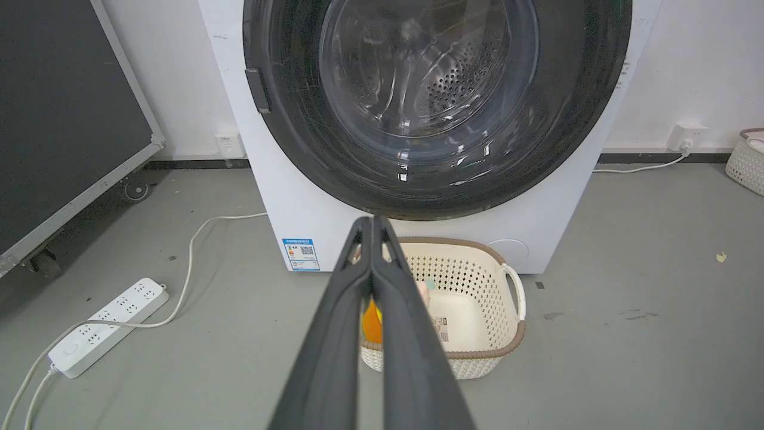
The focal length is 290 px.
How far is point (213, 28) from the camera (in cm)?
39.6
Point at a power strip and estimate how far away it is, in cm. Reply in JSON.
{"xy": [88, 342], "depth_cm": 60.5}
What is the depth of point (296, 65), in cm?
41.5
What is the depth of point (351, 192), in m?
0.509
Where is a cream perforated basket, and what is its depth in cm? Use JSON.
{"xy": [468, 269], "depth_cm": 62.7}
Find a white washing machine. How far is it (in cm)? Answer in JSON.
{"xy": [425, 108], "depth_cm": 48.7}
